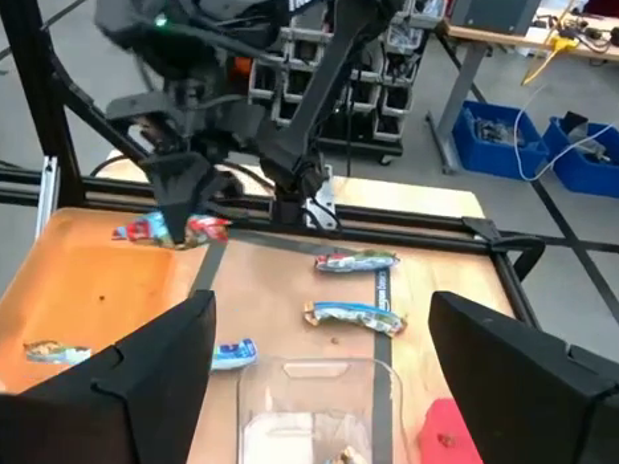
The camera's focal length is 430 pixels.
Quick one: depth of pixel 566,305?
1850 millimetres
Give me the depth of the table at 268,288.
643 millimetres
Does pixel 174,69 lie farther from the camera than pixel 179,418?
yes
distance camera pixel 473,435
89 millimetres
distance from camera to pixel 78,78?
2721 millimetres
For this image, is pixel 430,411 less than 210 millimetres away from the camera?
no
Quick sanity check: pixel 76,207 more than 470 millimetres out from the camera?
yes
